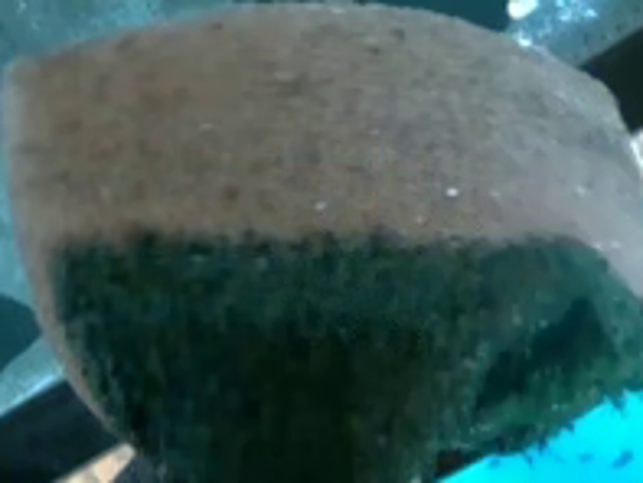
[request] Give the depth of the surface at (602, 465) relative to the camera. Tell me briefly.
[reply] Roughly 31.2 cm.
[request] Give the depth of the surface at (625, 458) relative to the camera. Tell me briefly.
[reply] Roughly 31.3 cm.
[request] Give the depth of the surface at (259, 341) relative to the camera. Tell me briefly.
[reply] Roughly 7.5 cm.
[request] Give the depth of the surface at (31, 445) relative to the camera. Tell me briefly.
[reply] Roughly 26.3 cm.
[request] Measure the surface at (625, 458) to the surface at (602, 465), straight line. Tell me briefly.
[reply] About 0.7 cm apart.
[request] Could you work out the distance between the surface at (31, 445) and the surface at (259, 341)? Tell me briefly.
[reply] Close to 20.4 cm.
